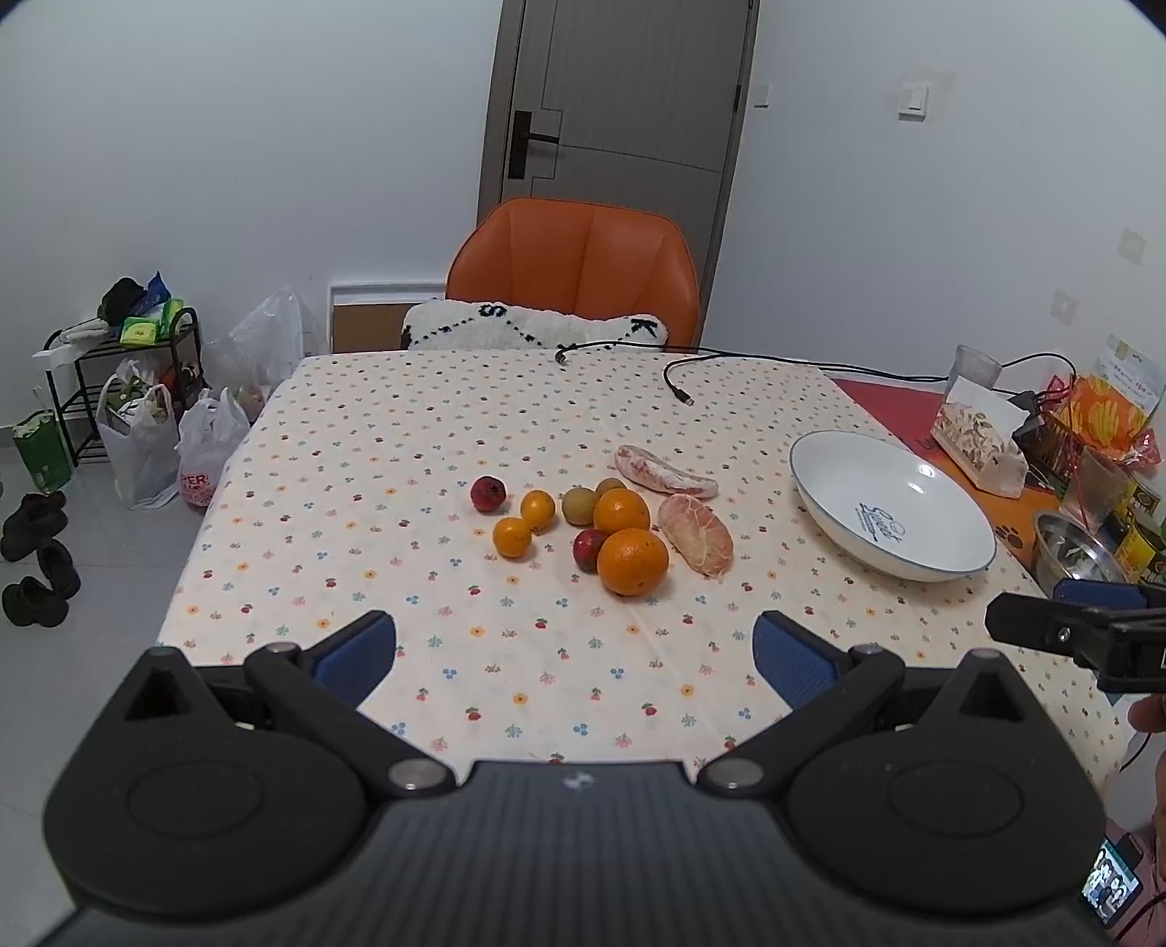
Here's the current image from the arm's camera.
Measure the straight-line distance from the white plate at (880, 501) to the large orange at (633, 557). (in cm) Just the number.
28.6

Before the grasp: does the large orange at (633, 557) fit within a 2.8 centimetres grip aperture? (Y/N)
N

How far does the peeled pomelo segment at (686, 521) lie from the point of view of this shot? (in cm) Just the number.
37.5

